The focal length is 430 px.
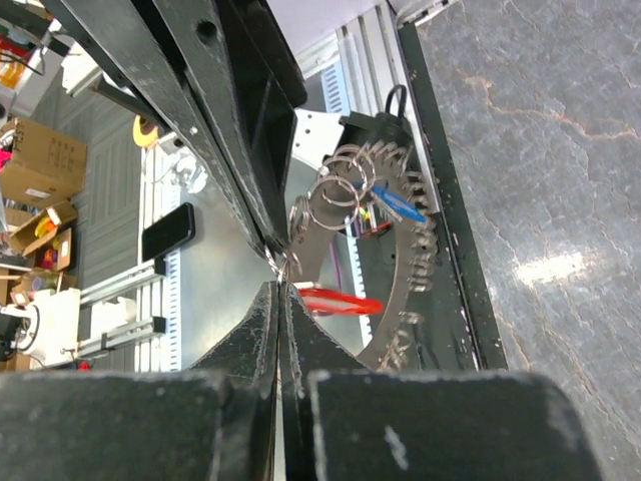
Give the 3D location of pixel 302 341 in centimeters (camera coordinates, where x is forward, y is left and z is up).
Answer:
(9.4, 0.4, -2.2)

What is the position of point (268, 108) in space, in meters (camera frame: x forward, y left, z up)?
(0.194, 0.024, 0.060)

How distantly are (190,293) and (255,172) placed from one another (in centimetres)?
62.9

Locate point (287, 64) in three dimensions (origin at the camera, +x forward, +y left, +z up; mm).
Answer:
(193, 15, 79)

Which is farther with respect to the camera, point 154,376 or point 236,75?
point 236,75

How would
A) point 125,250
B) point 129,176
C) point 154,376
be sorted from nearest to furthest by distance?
point 154,376 → point 125,250 → point 129,176

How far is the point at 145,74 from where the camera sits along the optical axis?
0.150 metres

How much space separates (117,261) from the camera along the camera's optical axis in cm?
225.2

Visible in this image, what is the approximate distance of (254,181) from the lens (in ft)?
0.510

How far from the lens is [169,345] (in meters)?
0.732

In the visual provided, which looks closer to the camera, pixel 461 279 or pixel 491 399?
pixel 491 399

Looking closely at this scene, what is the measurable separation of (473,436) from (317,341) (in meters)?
0.064

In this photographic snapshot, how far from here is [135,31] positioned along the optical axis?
0.145 meters

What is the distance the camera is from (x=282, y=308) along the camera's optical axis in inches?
4.70

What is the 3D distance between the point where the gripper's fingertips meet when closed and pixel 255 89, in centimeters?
9.2

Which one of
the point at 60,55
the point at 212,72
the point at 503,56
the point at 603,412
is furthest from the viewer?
the point at 60,55

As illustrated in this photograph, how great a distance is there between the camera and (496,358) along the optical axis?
479mm

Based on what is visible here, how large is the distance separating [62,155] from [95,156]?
199 millimetres

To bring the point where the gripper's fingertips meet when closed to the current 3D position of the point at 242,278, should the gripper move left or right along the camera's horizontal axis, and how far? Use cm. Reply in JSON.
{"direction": "left", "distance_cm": 11.1}

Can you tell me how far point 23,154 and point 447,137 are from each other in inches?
104.77

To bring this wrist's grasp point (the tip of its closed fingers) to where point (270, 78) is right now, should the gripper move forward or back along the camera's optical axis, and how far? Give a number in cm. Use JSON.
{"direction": "forward", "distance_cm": 4.0}

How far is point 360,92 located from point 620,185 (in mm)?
356

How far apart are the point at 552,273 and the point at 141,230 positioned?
0.731m

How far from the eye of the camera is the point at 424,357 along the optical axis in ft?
1.655

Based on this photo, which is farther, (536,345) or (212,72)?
(536,345)

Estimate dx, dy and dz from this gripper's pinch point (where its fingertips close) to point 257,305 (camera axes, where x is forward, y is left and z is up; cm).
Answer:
(-2.8, 0.3, 0.0)

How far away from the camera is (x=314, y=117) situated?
46.6 centimetres
